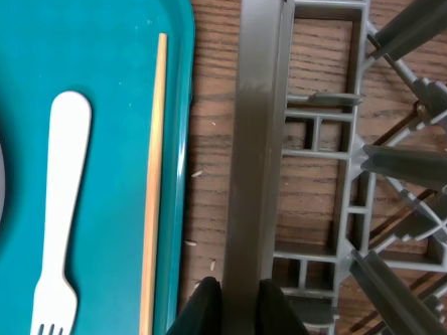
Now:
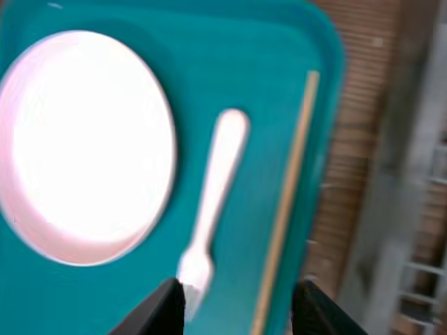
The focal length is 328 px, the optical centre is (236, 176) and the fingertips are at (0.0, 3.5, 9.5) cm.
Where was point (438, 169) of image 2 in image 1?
[315, 140]
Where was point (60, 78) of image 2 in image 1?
out of view
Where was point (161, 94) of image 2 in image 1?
out of view
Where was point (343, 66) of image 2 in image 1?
[194, 24]
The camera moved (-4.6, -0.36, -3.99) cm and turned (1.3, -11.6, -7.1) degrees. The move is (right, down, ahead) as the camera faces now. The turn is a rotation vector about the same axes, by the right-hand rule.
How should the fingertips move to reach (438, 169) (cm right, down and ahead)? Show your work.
In image 1: (315, 140)
Lens distortion: small
With the camera's turn undone = (315, 140) rotated by (-1.3, 11.6, 7.1) degrees = (393, 160)
Parallax in x = 393 − 438 = -45 px
Pixels from centre = 393 − 236 = 157 px
Depth = (focal length × move right − pixels from centre × move ahead) / parallax = (328 × (-4.6) − 157 × (-3.99)) / (-45) = (-1508.8 − (-626.43)) / (-45) = -882.37 / (-45) = 19.6 cm
Right of the camera = (x − centre x) × depth / focal length = (438 − 236) × 19.6 / 328 = 12.1 cm
Down from the camera = (y − centre y) × depth / focal length = (169 − 176) × 19.6 / 328 = -0.4 cm
Offset = (right, down, depth) − fingertips = (12.1, -0.4, 19.6) − (0.0, 3.5, 9.5) = (12.1, -3.9, 10.1) cm
Would closing now pinch that exact spot? no
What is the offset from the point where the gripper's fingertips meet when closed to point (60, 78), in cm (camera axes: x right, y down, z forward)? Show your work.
In image 1: out of view, so can't triangulate
Depth ≈ 27.7 cm
Right of the camera ≈ -15.0 cm
Down from the camera ≈ -8.4 cm
Offset = (right, down, depth) − fingertips = (-15.0, -8.4, 27.7) − (0.0, 3.5, 9.5) = (-15.0, -11.9, 18.2) cm
Would closing now pinch that exact spot? no
